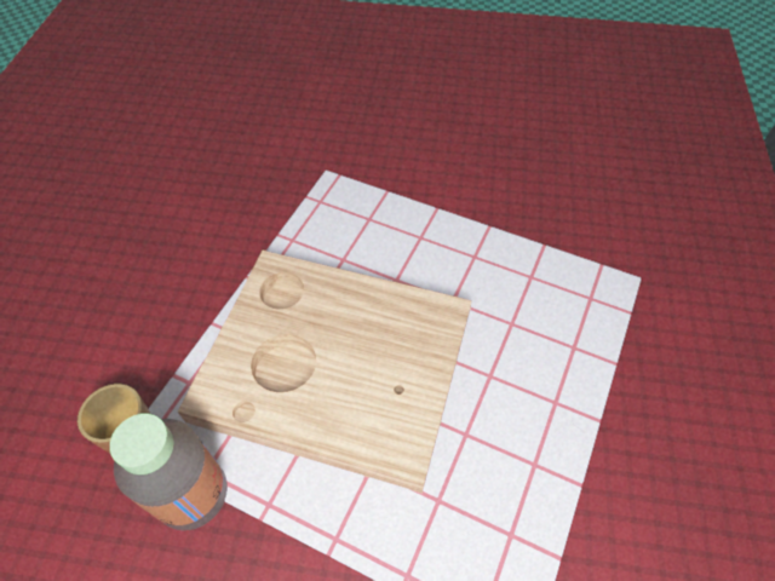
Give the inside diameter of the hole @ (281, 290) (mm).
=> 36
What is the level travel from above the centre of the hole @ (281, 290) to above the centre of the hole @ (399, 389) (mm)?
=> 128
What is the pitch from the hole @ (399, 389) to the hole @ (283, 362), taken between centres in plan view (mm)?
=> 88
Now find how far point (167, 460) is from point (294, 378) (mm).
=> 134
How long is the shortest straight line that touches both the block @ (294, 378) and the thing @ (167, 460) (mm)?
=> 19
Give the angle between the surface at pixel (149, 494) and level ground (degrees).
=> 59
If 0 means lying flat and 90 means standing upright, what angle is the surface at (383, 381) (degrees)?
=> 0
